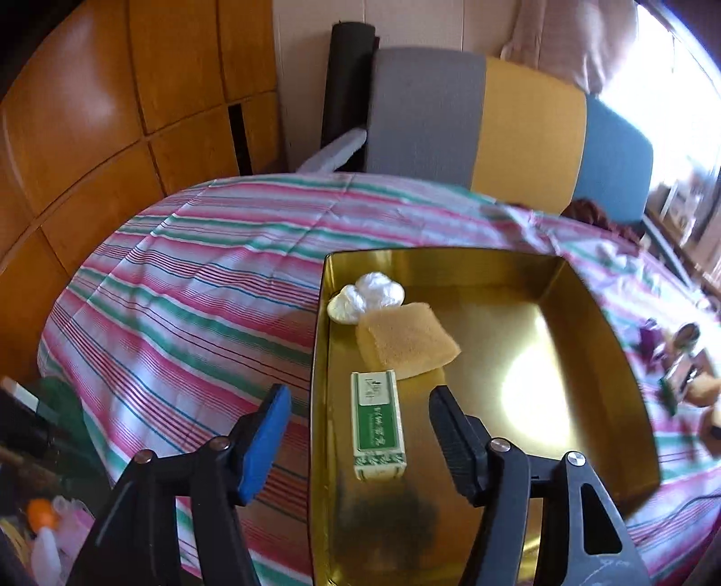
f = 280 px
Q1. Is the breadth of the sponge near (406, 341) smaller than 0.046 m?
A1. no

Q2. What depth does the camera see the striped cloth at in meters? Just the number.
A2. 0.269

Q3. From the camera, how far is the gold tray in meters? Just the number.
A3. 0.223

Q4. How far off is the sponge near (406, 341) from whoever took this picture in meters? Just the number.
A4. 0.211

